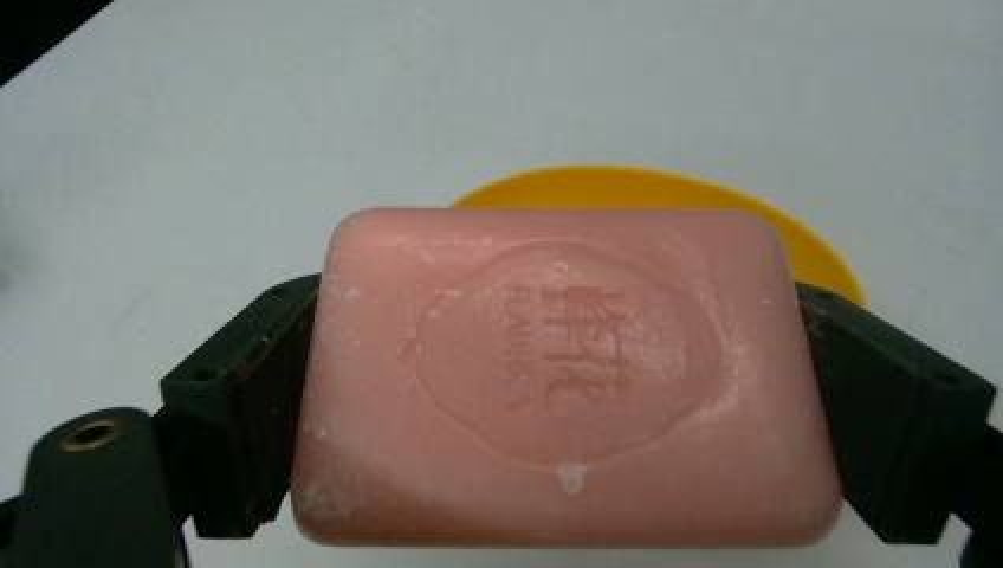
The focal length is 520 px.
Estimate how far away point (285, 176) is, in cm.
29.5
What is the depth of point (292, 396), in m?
0.077
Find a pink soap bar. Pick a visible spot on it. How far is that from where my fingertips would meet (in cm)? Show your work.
Where the fingertips would meet: at (541, 313), depth: about 11.2 cm
Pink soap bar: at (561, 391), depth: about 7.2 cm
Forward = object depth - fingertip depth = 7.2 - 11.2 = -4.0 cm
Right of the fingertips: about 0.0 cm
Down from the fingertips: about 0.8 cm
Total distance = sqrt(forward^2 + right^2 + down^2) = sqrt((-4.0)^2 + 0.0^2 + 0.8^2) = 4.1 cm
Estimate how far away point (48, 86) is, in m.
0.421
